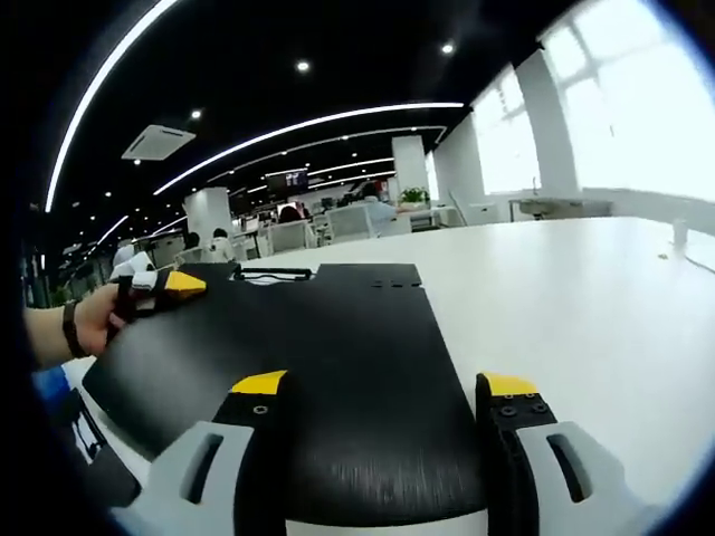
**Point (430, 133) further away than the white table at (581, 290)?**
Yes

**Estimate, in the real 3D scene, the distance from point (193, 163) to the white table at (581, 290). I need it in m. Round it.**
Roughly 5.5m.

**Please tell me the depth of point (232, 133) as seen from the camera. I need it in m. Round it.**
I'd estimate 3.0m.

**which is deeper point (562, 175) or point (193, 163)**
That would be point (193, 163).

